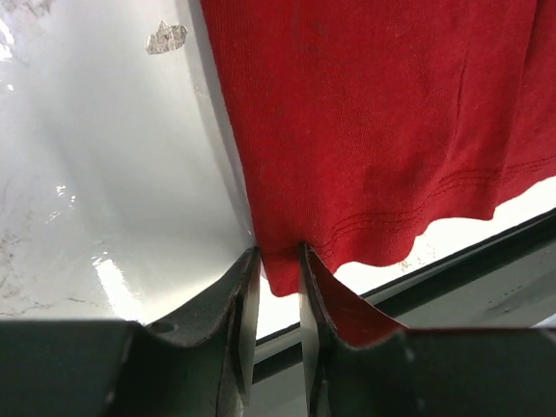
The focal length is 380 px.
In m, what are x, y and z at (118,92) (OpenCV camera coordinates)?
(-0.042, -0.031, 0.099)

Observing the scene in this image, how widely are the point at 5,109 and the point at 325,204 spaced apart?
0.104 metres

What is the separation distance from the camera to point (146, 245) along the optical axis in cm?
12.8

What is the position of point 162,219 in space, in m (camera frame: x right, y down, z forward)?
(-0.038, 0.004, 0.126)

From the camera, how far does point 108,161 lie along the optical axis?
108 mm

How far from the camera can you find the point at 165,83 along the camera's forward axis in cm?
10.3

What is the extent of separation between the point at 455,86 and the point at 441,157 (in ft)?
0.091

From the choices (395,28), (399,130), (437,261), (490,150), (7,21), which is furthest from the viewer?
(437,261)

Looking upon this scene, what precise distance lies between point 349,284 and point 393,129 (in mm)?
85

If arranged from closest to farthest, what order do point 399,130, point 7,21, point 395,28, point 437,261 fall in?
point 7,21 → point 395,28 → point 399,130 → point 437,261

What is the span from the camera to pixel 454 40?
131mm

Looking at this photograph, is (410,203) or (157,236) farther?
(410,203)

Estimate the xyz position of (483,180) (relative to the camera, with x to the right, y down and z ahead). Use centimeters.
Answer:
(9.4, -1.3, 17.2)

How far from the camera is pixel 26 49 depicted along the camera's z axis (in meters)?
0.086

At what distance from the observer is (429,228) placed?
19.4 cm

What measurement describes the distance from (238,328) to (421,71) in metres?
0.106

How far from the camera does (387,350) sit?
0.041 meters

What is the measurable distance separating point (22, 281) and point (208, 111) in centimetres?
7.8

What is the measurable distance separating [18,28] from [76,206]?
0.157 ft

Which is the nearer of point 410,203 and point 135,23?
point 135,23

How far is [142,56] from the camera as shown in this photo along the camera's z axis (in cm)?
9.7

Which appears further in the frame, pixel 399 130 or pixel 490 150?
pixel 490 150

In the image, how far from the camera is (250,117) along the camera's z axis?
116 millimetres
